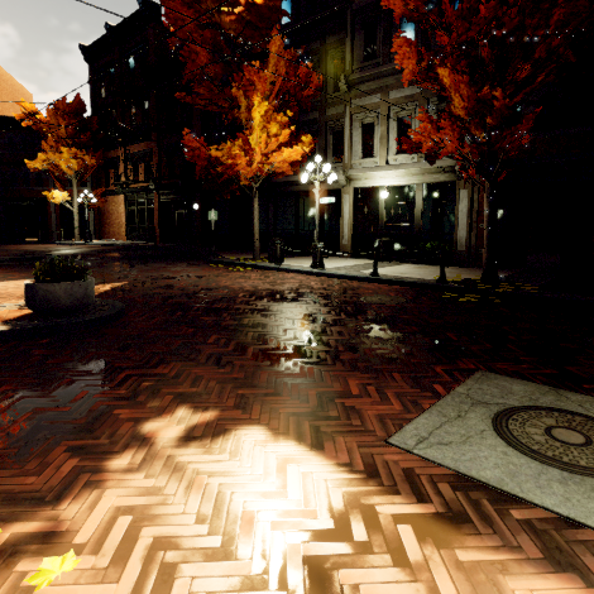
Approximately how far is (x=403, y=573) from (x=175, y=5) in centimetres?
1476

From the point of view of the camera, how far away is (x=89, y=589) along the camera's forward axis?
198 centimetres

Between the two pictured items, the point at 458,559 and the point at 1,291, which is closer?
the point at 458,559

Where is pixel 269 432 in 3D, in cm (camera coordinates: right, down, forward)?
(-21, 107, 333)

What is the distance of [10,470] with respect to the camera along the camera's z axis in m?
2.88

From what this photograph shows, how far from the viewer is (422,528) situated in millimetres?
2311

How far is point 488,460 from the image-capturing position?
2897mm

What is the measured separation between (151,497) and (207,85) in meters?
18.2

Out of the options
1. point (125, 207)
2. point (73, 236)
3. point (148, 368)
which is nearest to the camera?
point (148, 368)

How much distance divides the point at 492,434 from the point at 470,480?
2.24 ft

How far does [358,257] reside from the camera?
1698 centimetres

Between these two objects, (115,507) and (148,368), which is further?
(148,368)

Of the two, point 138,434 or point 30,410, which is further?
point 30,410

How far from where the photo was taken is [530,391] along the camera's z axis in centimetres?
404

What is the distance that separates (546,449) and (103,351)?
4.95 meters

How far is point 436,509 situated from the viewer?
245 cm

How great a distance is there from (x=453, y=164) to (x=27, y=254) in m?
19.8

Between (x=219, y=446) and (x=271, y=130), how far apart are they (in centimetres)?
1246

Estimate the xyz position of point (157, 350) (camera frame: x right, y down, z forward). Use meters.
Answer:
(-1.81, 0.67, 5.40)

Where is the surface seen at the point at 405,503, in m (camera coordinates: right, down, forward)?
(0.66, 1.23, 2.51)

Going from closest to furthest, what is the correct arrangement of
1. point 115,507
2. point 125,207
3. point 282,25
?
point 115,507, point 282,25, point 125,207

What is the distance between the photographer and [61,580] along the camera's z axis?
2.04m

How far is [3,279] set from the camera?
11731mm
